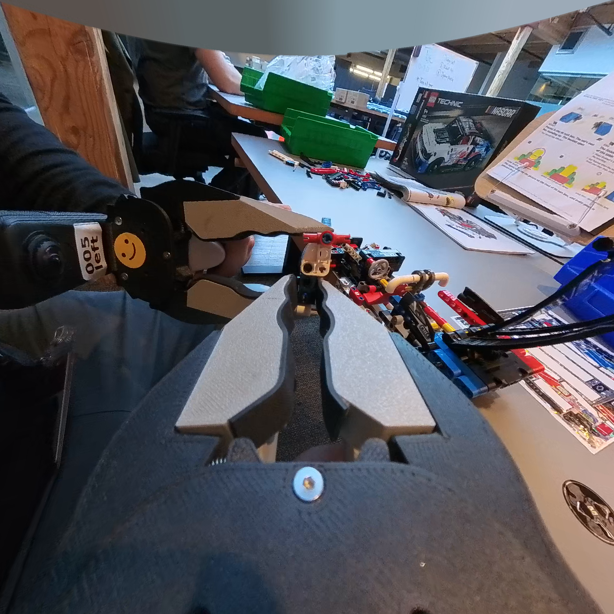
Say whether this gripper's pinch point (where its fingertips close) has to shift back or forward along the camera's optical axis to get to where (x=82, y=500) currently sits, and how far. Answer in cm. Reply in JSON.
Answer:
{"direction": "back", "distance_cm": 10.2}

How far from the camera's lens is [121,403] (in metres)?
0.259

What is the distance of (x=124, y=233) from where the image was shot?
183mm

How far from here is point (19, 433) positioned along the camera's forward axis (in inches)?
7.06

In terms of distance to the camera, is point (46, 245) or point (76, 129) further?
point (76, 129)

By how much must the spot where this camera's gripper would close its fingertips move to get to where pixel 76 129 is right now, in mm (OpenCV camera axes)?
(-727, -545, 660)

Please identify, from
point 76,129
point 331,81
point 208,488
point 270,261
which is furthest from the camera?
point 270,261

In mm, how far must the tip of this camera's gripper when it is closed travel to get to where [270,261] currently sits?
1327

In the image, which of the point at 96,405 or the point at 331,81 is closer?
the point at 96,405

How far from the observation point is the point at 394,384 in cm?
7.5

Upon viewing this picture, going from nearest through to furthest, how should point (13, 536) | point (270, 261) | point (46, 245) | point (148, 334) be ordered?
point (46, 245)
point (13, 536)
point (148, 334)
point (270, 261)

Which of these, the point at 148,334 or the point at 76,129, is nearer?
the point at 148,334

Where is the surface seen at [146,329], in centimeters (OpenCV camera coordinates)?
(-21.5, 3.1, 34.4)

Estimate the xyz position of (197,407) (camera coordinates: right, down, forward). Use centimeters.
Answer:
(-2.9, 2.7, 6.8)

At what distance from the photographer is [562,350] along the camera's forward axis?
12.30 inches

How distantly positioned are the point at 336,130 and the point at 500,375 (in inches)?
34.00

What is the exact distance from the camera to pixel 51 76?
2.388ft

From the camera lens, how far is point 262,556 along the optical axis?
0.135 ft

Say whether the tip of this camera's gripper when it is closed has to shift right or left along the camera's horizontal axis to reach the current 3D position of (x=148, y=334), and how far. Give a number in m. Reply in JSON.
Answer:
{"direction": "left", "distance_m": 0.210}

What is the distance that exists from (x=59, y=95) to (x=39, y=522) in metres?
1.107

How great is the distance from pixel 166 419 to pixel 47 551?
0.664 ft

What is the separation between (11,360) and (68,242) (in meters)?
0.123

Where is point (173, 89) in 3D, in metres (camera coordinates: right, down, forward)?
(-0.634, -1.030, 1.221)

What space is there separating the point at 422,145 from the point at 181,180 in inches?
42.23

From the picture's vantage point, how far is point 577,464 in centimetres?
19.9

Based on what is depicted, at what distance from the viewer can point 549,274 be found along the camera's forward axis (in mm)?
506
